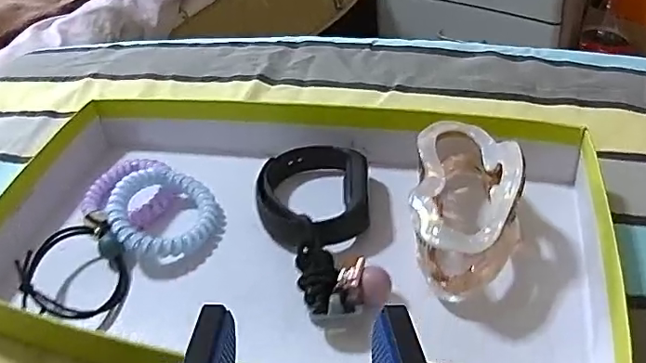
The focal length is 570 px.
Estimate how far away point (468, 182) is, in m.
0.23
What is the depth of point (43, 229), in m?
0.28
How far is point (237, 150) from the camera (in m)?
0.32
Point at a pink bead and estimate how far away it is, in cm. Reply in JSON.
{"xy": [373, 284], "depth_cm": 21.9}
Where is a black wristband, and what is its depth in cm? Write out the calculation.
Location: (284, 225)
Edge pixels: (256, 199), (367, 193)
Size in pixels = √((367 - 256)² + (199 - 193)²) = 111 px
True size ≈ 5.1 cm
Distance from the camera = focal length · true size / size in pixels = 570 · 5.1 / 111 = 26.2 cm
